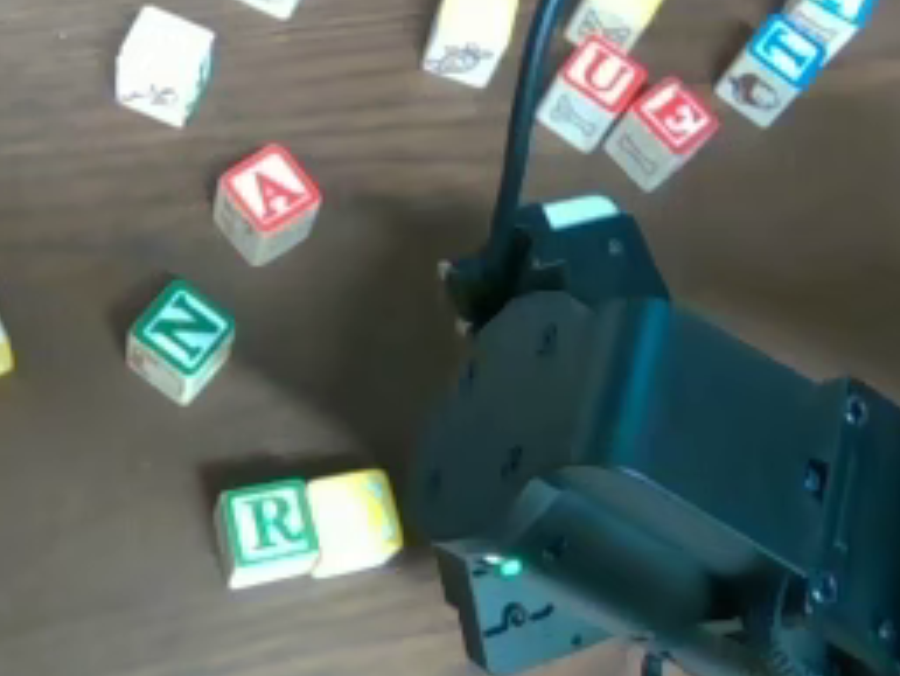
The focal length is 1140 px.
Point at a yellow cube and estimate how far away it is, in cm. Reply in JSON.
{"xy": [358, 520], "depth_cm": 40.0}
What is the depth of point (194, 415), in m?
0.434
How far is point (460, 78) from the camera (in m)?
0.499
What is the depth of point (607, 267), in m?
0.323
